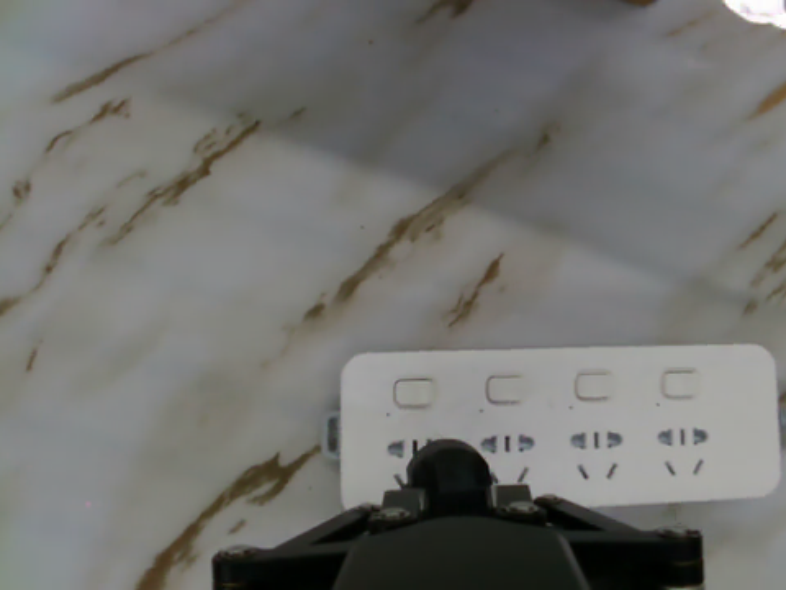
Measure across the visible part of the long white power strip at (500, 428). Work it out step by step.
True size ≈ 20.6 cm
Opposite edges: (342, 431), (779, 423)
Apparent size = √((779 - 342)² + (431 - 423)²) = 437 px
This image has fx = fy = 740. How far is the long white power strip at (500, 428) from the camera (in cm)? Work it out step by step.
Distance from the camera = focal length · true size / apparent size = 740 · 20.6 / 437 = 34.9 cm
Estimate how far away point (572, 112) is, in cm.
38.0
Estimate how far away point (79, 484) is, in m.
0.33
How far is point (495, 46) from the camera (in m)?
0.38
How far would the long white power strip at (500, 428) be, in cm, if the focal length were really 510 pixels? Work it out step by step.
Distance from the camera = focal length · true size / apparent size = 510 · 20.6 / 437 = 24.0 cm
